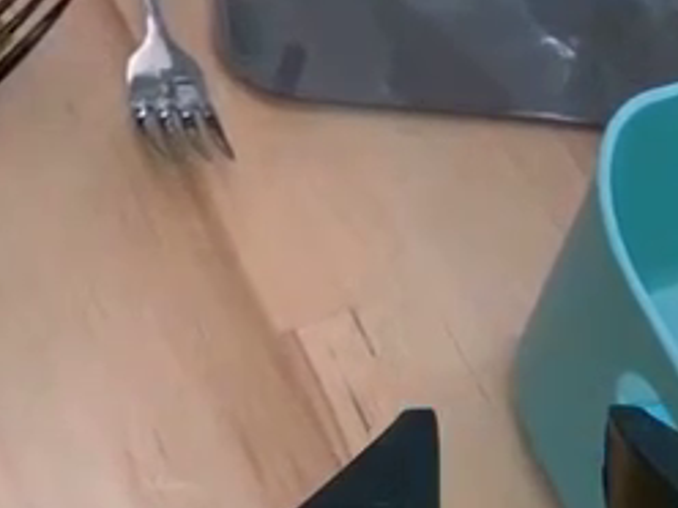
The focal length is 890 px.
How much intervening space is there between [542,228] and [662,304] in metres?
0.042

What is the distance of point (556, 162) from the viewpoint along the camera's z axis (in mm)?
274

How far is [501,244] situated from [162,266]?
93 mm

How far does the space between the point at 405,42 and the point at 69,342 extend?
0.385 ft

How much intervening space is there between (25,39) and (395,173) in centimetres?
10.2

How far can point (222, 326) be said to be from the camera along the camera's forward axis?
0.218 meters

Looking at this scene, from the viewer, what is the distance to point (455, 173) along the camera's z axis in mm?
262

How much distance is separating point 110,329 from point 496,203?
114 millimetres

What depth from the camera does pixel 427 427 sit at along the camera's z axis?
100 mm

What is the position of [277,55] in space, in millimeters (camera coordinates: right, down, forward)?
(-16, -54, 248)

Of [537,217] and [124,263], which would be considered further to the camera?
[537,217]

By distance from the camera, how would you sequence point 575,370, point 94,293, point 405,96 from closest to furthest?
point 575,370 → point 94,293 → point 405,96

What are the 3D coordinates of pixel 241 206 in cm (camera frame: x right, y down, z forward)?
(-2.5, -1.2, 23.9)

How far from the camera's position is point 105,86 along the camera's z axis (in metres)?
0.250

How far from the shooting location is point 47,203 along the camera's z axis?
226mm

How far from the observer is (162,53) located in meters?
0.257

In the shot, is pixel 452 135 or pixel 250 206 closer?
pixel 250 206

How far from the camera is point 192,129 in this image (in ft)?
0.811

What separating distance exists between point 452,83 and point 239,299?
0.092m

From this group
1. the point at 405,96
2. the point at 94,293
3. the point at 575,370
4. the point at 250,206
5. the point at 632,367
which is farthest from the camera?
the point at 405,96

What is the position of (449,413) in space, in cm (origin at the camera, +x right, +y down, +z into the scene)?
(2.8, 4.0, 21.8)

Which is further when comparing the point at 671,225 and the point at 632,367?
the point at 671,225

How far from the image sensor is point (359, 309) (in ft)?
0.752
